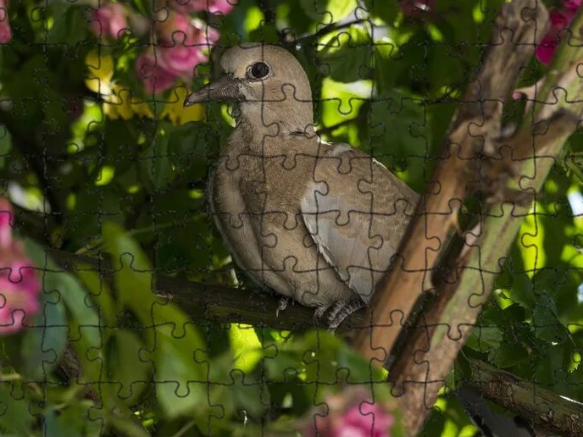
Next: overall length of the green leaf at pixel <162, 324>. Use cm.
~9.7 cm
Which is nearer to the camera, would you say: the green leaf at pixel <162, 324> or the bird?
The green leaf
